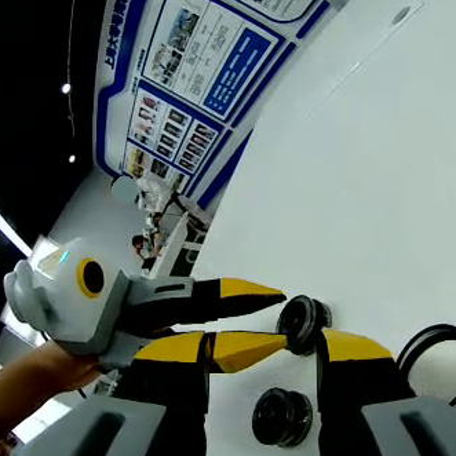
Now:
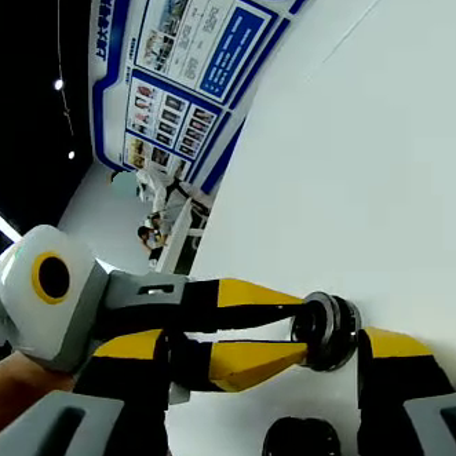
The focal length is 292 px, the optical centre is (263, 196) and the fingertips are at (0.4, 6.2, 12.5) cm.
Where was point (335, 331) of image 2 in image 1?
[311, 325]
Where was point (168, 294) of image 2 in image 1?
[180, 290]
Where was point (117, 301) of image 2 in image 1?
[138, 298]
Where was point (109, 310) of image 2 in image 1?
[131, 305]
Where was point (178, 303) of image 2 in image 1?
[189, 296]
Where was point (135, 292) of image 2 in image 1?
[153, 291]
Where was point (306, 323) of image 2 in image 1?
[290, 317]
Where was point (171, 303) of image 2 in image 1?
[183, 297]
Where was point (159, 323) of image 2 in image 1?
[173, 314]
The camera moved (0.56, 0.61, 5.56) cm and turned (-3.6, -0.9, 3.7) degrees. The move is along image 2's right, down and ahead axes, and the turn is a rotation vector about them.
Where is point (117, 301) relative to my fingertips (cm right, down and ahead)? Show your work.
Same point in image 1: (138, 298)
Lens distortion: too large to triangulate
Depth by eye ≈ 15.7 cm
Right of the camera ≈ -9.0 cm
Down from the camera ≈ 6.5 cm
Offset = (right, down, depth) - fingertips = (-9.0, 6.5, 15.7) - (0.4, 6.2, 12.5) = (-9.4, 0.3, 3.2) cm
Between the fingers? no
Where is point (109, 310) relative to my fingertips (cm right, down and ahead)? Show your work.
Same point in image 1: (131, 305)
Lens distortion: too large to triangulate
Depth by eye ≈ 15.4 cm
Right of the camera ≈ -9.6 cm
Down from the camera ≈ 7.1 cm
Offset = (right, down, depth) - fingertips = (-9.6, 7.1, 15.4) - (0.4, 6.2, 12.5) = (-10.0, 0.9, 2.9) cm
Between the fingers? no
